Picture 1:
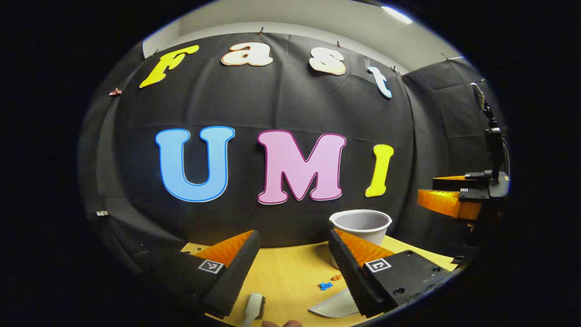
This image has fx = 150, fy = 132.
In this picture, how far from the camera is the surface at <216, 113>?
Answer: It's about 31.3 centimetres away.
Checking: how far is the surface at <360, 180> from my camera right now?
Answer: That's 42.8 centimetres.
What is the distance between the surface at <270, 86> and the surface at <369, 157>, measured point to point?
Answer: About 39.0 centimetres apart.
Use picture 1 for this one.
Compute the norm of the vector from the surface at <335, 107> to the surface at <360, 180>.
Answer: ~27.2 centimetres
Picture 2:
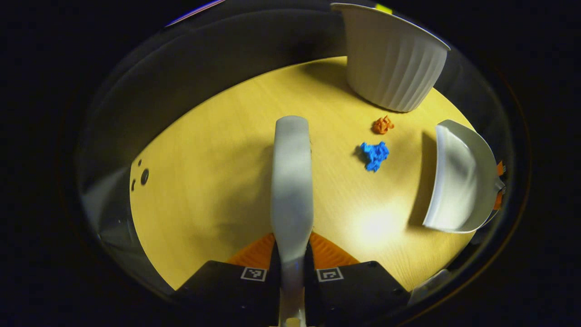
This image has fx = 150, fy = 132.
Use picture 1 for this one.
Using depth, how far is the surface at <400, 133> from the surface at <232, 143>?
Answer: About 56.8 centimetres, straight-line.
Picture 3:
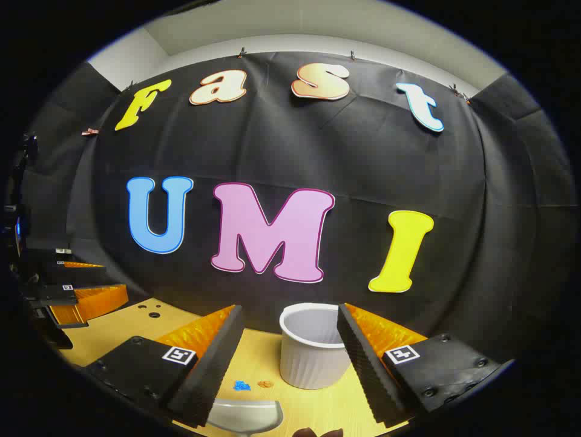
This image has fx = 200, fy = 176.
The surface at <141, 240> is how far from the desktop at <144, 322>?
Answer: approx 33.9 centimetres
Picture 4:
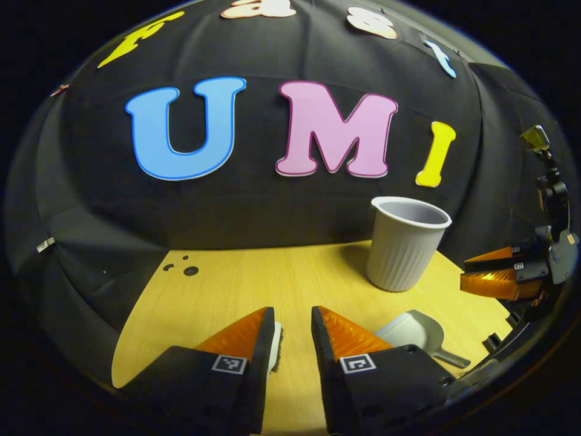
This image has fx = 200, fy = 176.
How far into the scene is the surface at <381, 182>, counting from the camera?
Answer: Around 36.6 centimetres.
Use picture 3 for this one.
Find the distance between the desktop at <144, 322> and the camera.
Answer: Estimated at 43.6 centimetres.
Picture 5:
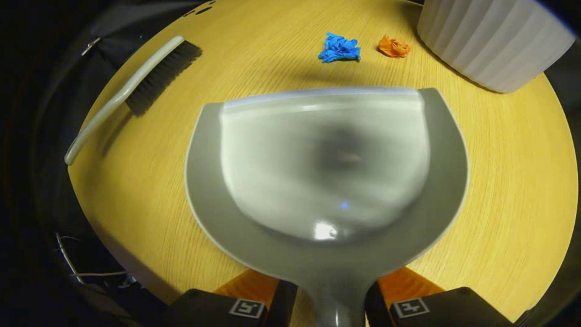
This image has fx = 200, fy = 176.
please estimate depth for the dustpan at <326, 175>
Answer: About 15.3 centimetres from the camera.
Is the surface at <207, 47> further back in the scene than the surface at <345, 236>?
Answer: yes
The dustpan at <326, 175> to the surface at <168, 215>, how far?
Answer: I'd say 16.9 centimetres.
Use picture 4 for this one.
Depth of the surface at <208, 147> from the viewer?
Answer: I'd estimate 28.0 centimetres.
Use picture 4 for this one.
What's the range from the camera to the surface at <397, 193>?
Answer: Approximately 38.3 centimetres.
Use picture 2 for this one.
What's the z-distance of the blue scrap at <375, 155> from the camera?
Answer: 15.2 centimetres or so.
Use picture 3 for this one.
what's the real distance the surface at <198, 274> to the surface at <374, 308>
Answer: About 56.7 centimetres apart.
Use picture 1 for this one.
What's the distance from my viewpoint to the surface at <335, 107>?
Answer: 37.7 centimetres or so.
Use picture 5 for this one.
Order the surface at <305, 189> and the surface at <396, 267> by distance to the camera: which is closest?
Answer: The surface at <396, 267>.
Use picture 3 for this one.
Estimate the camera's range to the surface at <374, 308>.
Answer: 50.1 centimetres from the camera.
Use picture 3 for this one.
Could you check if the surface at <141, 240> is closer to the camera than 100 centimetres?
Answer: yes
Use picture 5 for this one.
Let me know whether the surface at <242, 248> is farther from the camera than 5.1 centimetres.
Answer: yes
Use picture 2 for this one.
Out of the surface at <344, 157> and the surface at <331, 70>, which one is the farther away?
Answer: Probably the surface at <331, 70>.
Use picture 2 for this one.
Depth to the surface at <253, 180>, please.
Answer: Close to 16.5 centimetres.
